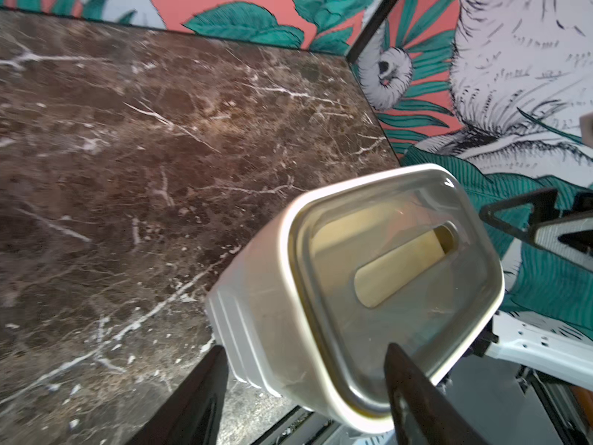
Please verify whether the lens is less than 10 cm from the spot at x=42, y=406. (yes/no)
No
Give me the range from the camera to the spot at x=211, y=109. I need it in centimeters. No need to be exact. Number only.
50
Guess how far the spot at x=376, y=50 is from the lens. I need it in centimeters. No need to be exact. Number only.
79
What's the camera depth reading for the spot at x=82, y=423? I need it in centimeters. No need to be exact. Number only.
29
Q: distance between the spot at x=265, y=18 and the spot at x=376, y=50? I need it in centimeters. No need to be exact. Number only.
38
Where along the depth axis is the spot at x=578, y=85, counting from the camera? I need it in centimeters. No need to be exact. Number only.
46
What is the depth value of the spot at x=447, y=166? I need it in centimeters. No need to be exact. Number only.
69
